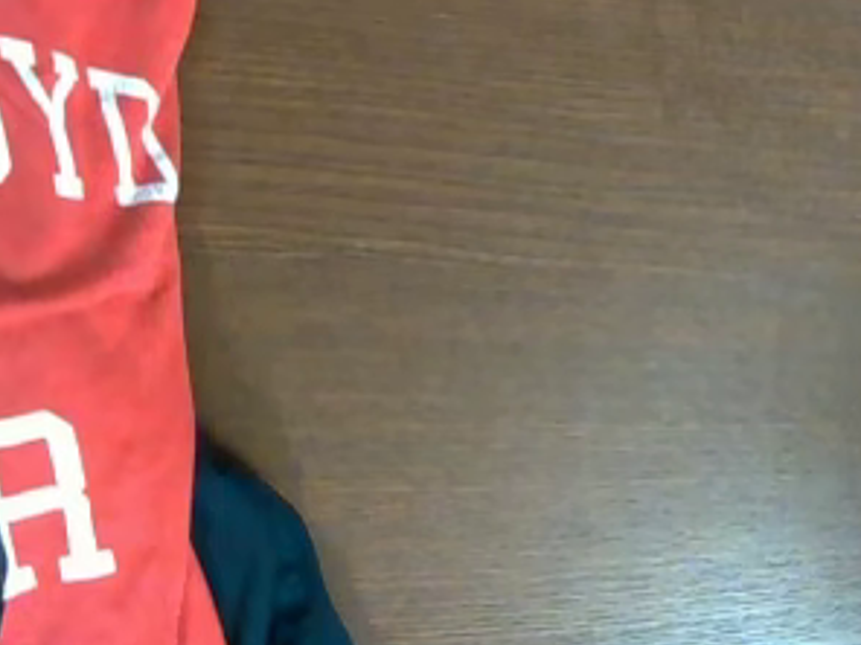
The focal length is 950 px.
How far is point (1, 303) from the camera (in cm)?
25.0
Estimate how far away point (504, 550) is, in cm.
31.2
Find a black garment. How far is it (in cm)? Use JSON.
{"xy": [283, 631], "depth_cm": 28.8}
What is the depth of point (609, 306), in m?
0.32
